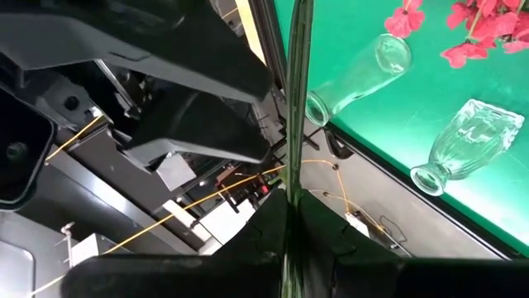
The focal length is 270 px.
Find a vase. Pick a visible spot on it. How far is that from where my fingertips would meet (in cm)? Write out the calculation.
Where the fingertips would meet: pixel (291, 198), depth ≈ 11.0 cm
Vase: pixel (476, 137), depth ≈ 28.9 cm
Ahead = object depth − fingertip depth = 28.9 − 11.0 = 17.9 cm
Right of the fingertips ≈ 21.8 cm
Down from the fingertips ≈ -3.4 cm
Distance = √(ahead² + right² + down²) = √(17.9² + 21.8² + (-3.4)²) = 28.4 cm
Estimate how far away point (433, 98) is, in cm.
34.6
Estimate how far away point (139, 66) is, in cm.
8.2
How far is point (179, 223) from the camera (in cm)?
416.2
